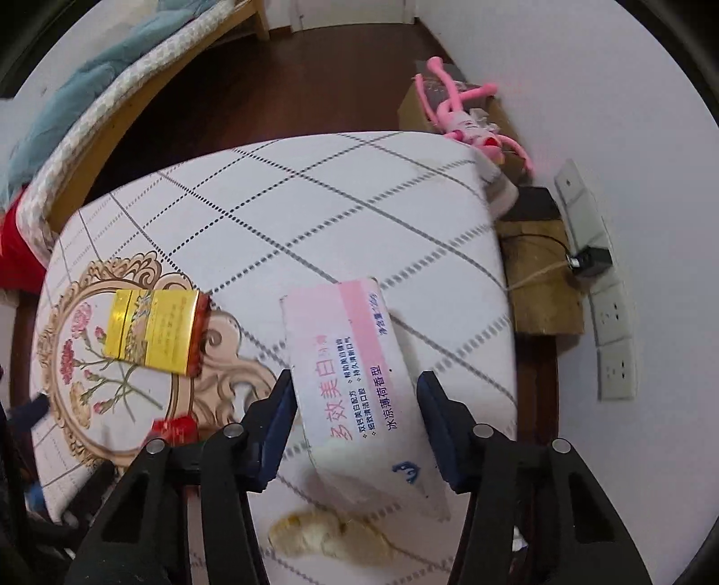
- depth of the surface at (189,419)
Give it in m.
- approx. 0.127 m
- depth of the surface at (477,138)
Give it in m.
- approx. 0.428 m
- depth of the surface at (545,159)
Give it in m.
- approx. 0.429 m
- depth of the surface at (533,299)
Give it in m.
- approx. 0.369 m
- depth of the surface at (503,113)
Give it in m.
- approx. 0.534 m
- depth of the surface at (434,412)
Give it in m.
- approx. 0.091 m
